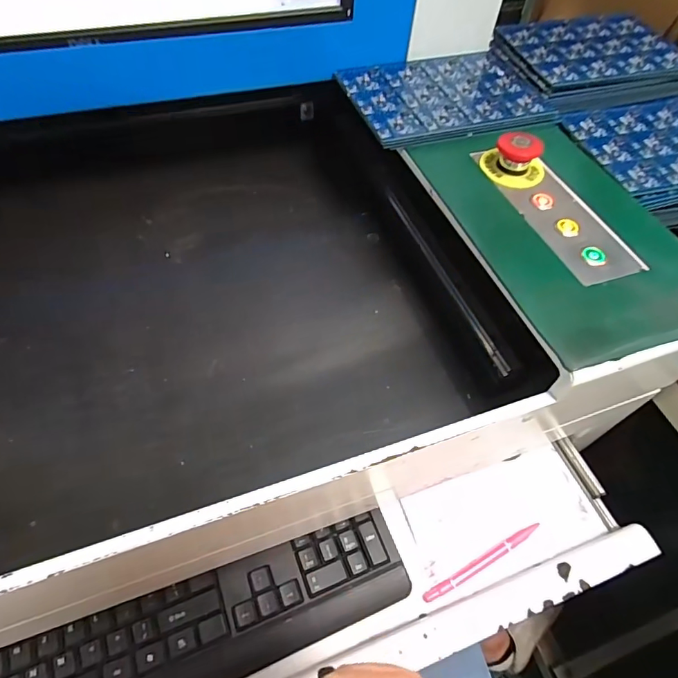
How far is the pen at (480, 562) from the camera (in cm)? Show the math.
Edge pixels: (424, 601), (539, 523)
Actual span parallel to the image plane: about 12.5 cm
Apparent span = sqrt((539 - 424)^2 + (601 - 523)^2) = 139 px
Focal length: about 450 px
Distance from the camera = focal length * actual span / apparent span = 450 * 12.5 / 139 = 40.5 cm
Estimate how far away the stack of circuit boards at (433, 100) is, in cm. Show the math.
Edge pixels: (336, 76), (557, 114)
Actual span parallel to the image plane: about 23.4 cm
Apparent span = sqrt((557 - 336)^2 + (114 - 76)^2) = 224 px
Distance from the camera = focal length * actual span / apparent span = 450 * 23.4 / 224 = 47.0 cm
